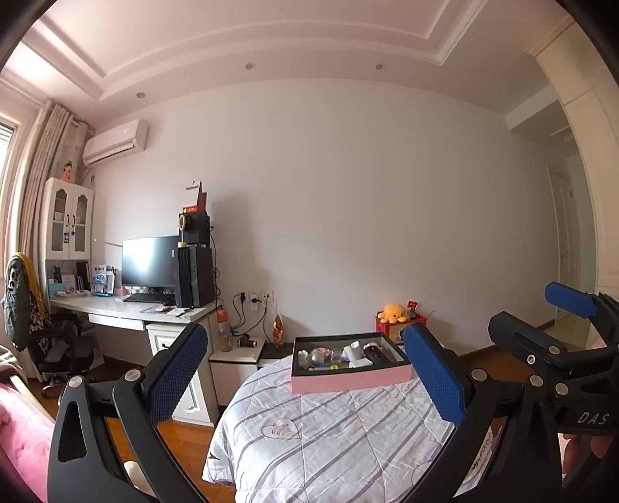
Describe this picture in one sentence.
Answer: A wide-angle view of a bedroom shows a white quilt with an open box of items on it, a white desk with a computer monitor against the wall, and black gripper jaws with blue pads in the foreground.
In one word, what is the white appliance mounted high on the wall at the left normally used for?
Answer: Cooling
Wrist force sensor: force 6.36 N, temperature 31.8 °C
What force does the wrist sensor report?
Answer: The wrist sensor reports a force of 6.36 N.
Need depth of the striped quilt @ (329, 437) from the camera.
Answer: 0.31 m
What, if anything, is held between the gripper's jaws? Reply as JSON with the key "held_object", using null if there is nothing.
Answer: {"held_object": null}
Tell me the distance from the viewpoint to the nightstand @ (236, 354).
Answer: 1.30 m
